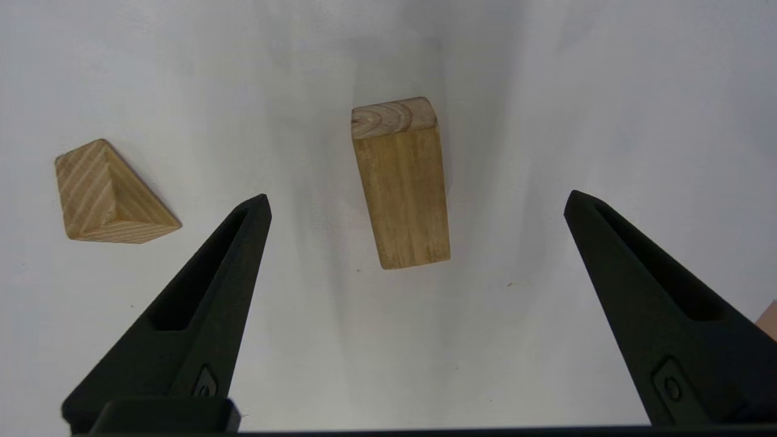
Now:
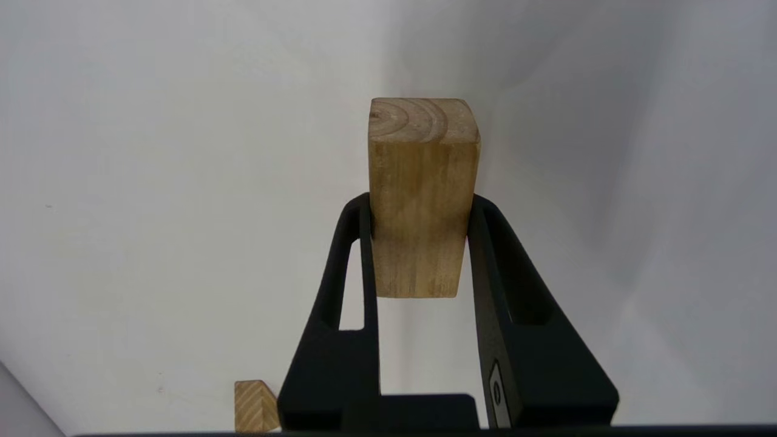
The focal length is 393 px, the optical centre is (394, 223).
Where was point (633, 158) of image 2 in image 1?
out of view
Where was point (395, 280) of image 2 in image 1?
moved
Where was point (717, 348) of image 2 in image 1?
out of view
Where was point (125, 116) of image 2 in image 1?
out of view
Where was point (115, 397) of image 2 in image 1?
out of view
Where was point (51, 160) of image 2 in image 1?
out of view
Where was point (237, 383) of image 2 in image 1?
[61, 167]
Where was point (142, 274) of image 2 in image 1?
out of view
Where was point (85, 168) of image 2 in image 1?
out of view
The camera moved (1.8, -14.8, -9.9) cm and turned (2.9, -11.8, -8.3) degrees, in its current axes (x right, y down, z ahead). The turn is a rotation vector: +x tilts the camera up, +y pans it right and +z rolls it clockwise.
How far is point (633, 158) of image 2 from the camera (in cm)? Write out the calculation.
In image 1: out of view, so can't triangulate
Depth ≈ 14.3 cm
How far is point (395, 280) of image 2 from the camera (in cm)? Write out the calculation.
In image 1: it moved, so can't triangulate
Depth ≈ 12.6 cm
